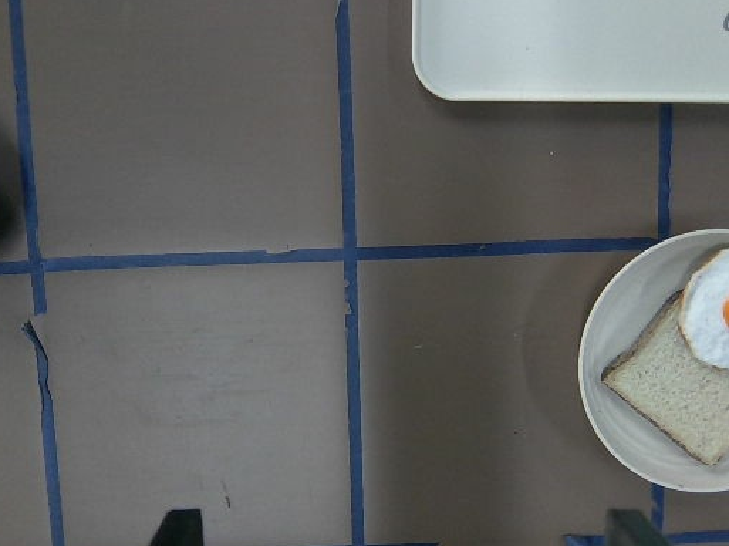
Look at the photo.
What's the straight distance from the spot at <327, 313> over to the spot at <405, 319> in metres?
0.061 meters or so.
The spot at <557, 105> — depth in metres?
About 0.500 meters from the camera.
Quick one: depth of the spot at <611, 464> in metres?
Roughly 0.525 meters.
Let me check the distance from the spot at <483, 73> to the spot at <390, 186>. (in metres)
Just about 0.109 meters.
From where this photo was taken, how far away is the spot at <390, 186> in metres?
It's about 0.502 meters away.
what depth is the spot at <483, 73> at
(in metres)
0.495 meters.
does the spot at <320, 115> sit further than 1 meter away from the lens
no
